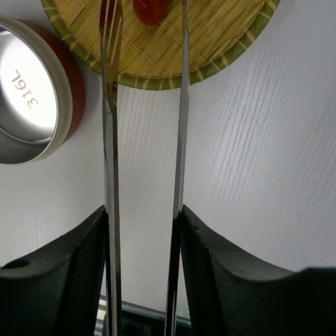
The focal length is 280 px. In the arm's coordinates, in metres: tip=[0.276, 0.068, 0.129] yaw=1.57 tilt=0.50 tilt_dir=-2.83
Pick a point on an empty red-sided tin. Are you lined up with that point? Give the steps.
Empty red-sided tin: pixel (74, 77)
Spot straight below the gripper: (165, 143)
Offset right in the picture ~ -0.072 m
Offset up in the picture ~ 0.059 m
Picture right, in the arm's axes = (cos(yaw), sin(yaw)) = (cos(1.57), sin(1.57)) = (0.001, 1.000)
Picture up, in the arm's axes = (-sin(yaw), cos(yaw)) = (-1.000, 0.001)
Move = offset right * picture right + offset up * picture up = -0.072 * (0.001, 1.000) + 0.059 * (-1.000, 0.001) = (-0.059, -0.072) m
New position = tip + move = (0.276, 0.068) + (-0.059, -0.072) = (0.217, -0.004) m
Distance to move = sqrt((-0.059)**2 + (-0.072)**2) = 0.093 m
Lined up (within 0.02 m)? 0.093 >= 0.02, so no
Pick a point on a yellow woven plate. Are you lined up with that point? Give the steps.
Yellow woven plate: pixel (206, 42)
Spot straight below the gripper: (165, 143)
Offset right in the picture ~ 0.030 m
Offset up in the picture ~ 0.086 m
Picture right, in the arm's axes = (cos(yaw), sin(yaw)) = (cos(1.57), sin(1.57)) = (0.001, 1.000)
Picture up, in the arm's axes = (-sin(yaw), cos(yaw)) = (-1.000, 0.001)
Move = offset right * picture right + offset up * picture up = 0.030 * (0.001, 1.000) + 0.086 * (-1.000, 0.001) = (-0.086, 0.030) m
New position = tip + move = (0.276, 0.068) + (-0.086, 0.030) = (0.190, 0.098) m
Distance to move = sqrt((-0.086)**2 + 0.030**2) = 0.091 m
Lined up (within 0.02 m)? 0.091 >= 0.02, so no
